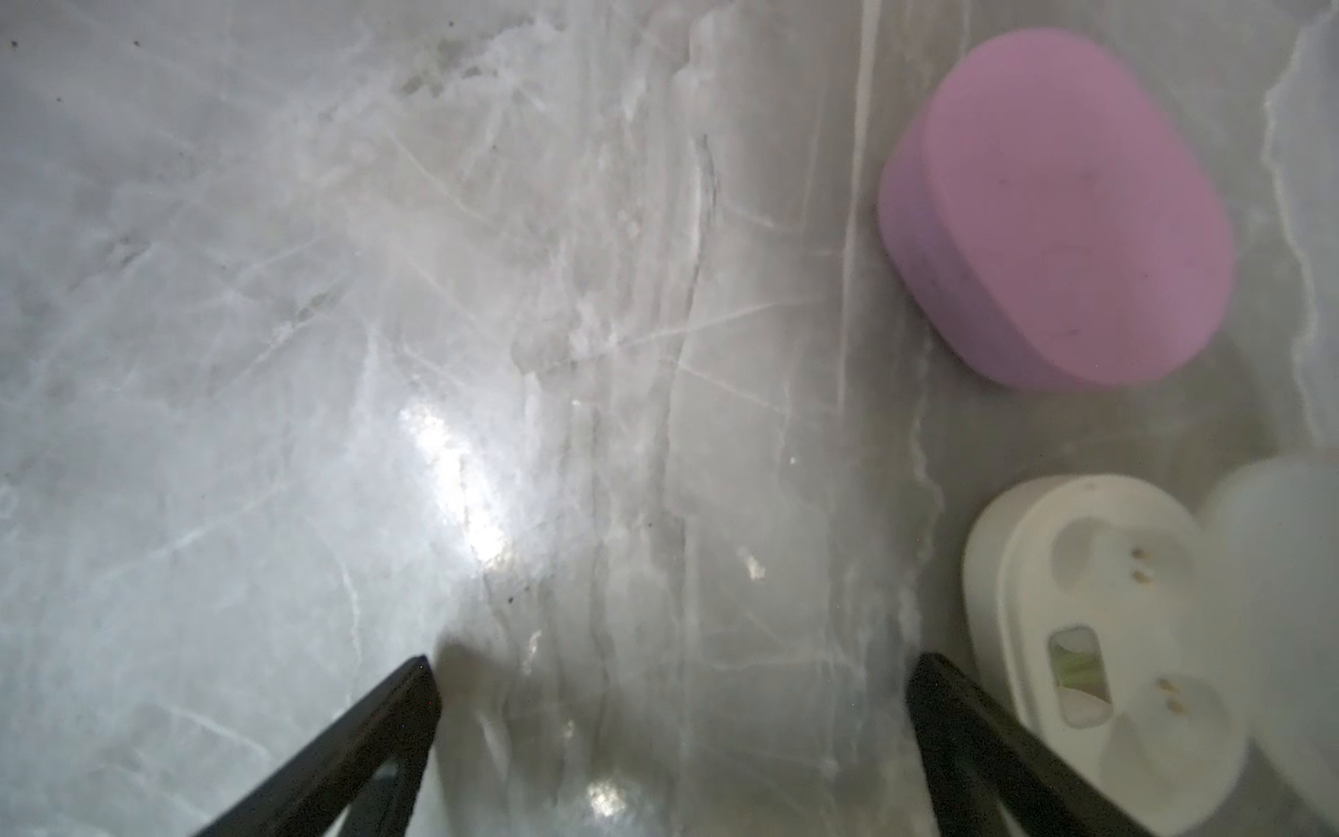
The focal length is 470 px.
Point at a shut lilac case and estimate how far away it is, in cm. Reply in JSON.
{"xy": [1057, 210], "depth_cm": 7.5}
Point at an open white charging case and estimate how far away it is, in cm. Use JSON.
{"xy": [1086, 653], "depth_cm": 8.4}
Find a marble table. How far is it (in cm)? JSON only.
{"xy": [363, 290], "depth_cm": 10.0}
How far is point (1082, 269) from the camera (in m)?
0.075
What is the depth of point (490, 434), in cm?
10.0
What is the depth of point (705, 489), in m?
0.100
